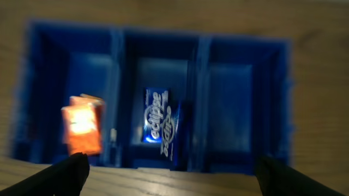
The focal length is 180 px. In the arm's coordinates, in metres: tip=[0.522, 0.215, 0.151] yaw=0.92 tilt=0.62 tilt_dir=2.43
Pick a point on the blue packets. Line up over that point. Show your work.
Blue packets: pixel (163, 122)
Where the gripper would land: (169, 135)
Error right in the picture ~ -0.010 m
Error up in the picture ~ 0.016 m
Picture right, in the arm's axes = (cos(yaw), sin(yaw)) = (cos(0.92), sin(0.92)) = (0.606, 0.796)
Picture up, in the arm's axes = (-sin(yaw), cos(yaw)) = (-0.796, 0.606)
Move = error right * picture right + error up * picture up = -0.010 * (0.606, 0.796) + 0.016 * (-0.796, 0.606) = (-0.019, 0.002) m
New position = tip + move = (0.522, 0.215) + (-0.019, 0.002) = (0.503, 0.217) m
Distance to move = sqrt((-0.019)**2 + 0.002**2) = 0.019 m
Lined up before the move (within 0.02 m)? 0.019 < 0.02, so yes
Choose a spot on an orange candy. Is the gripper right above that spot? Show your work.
Orange candy: pixel (82, 128)
Where the gripper would land: (169, 135)
Error right in the picture ~ -0.106 m
Error up in the picture ~ 0.007 m
Picture right, in the arm's axes = (cos(yaw), sin(yaw)) = (cos(0.92), sin(0.92)) = (0.606, 0.796)
Picture up, in the arm's axes = (-sin(yaw), cos(yaw)) = (-0.796, 0.606)
Move = error right * picture right + error up * picture up = -0.106 * (0.606, 0.796) + 0.007 * (-0.796, 0.606) = (-0.070, -0.080) m
New position = tip + move = (0.522, 0.215) + (-0.070, -0.080) = (0.452, 0.135) m
Distance to move = sqrt((-0.070)**2 + (-0.080)**2) = 0.106 m
Lined up (within 0.02 m)? 0.106 >= 0.02, so no
